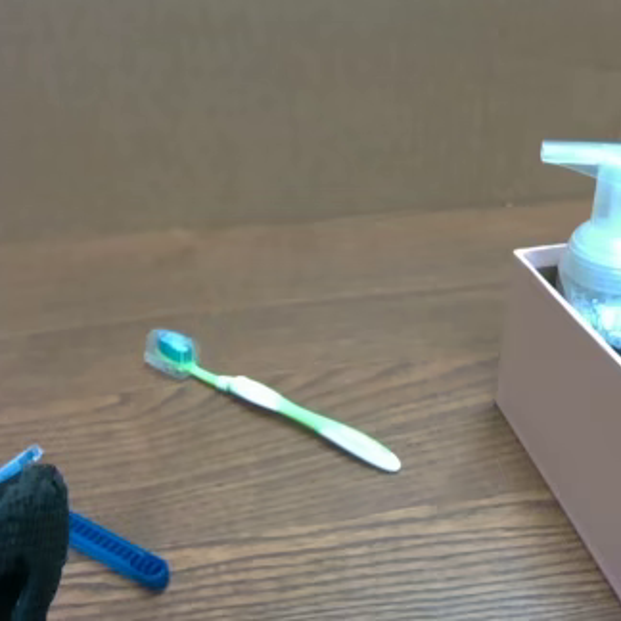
The lateral shift required before the jaws line up with the toothbrush at (169, 345) is 5.2 inches to the left.
Measured along the approach axis, the fingertips are short of the toothbrush at (169, 345) by 10.3 inches.
